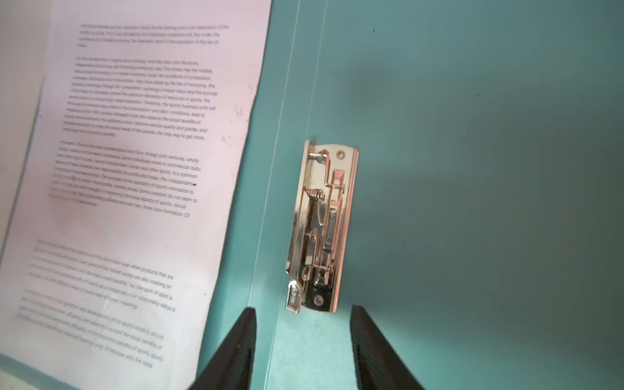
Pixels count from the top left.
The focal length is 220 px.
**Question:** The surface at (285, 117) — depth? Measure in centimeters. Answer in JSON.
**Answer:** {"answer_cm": 15.7}

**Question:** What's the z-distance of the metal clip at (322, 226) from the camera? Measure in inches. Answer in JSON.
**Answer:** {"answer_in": 5.6}

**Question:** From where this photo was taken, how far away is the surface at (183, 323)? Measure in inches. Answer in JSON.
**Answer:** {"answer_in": 6.1}

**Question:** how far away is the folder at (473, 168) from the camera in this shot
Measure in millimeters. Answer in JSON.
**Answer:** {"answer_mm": 131}

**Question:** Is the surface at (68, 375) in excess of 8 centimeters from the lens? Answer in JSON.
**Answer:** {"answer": true}

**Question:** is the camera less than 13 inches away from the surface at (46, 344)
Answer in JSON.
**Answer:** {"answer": true}

